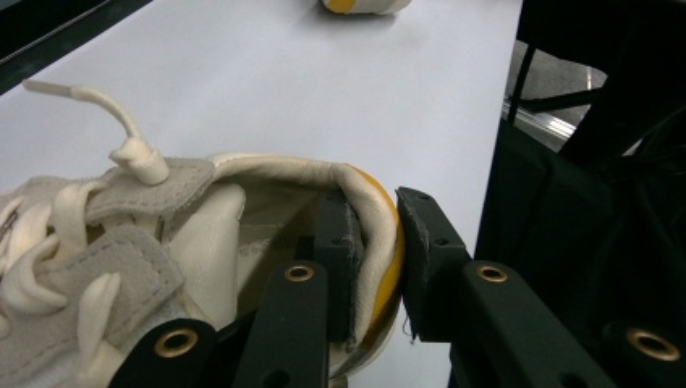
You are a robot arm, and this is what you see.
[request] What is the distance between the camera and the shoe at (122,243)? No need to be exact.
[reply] Approx. 8 cm.
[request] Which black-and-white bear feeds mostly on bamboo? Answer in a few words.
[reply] The giant panda
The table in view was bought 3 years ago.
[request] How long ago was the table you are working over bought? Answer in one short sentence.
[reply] The table was bought 3 years ago.
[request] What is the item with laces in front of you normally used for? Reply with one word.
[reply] Walking
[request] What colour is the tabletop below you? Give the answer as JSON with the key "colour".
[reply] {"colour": "white"}
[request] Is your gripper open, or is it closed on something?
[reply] Closed on the shoe's heel
